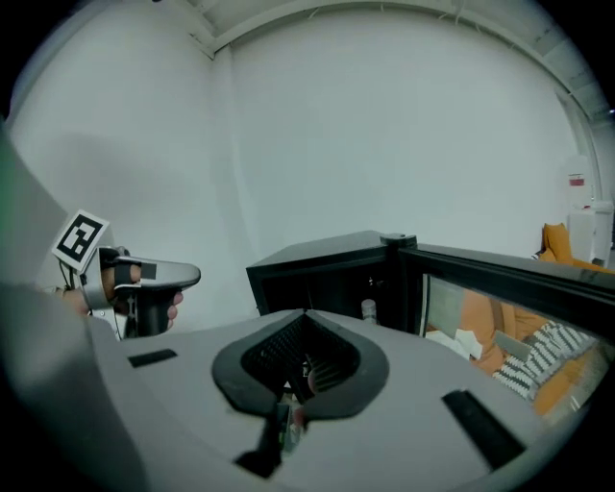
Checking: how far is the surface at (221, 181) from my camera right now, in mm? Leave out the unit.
670
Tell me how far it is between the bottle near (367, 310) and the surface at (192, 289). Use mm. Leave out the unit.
642
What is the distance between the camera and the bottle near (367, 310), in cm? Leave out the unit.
36.3
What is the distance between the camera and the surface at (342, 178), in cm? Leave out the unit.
58.7
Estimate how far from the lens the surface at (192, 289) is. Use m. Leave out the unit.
0.483
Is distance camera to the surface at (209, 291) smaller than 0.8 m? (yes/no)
yes
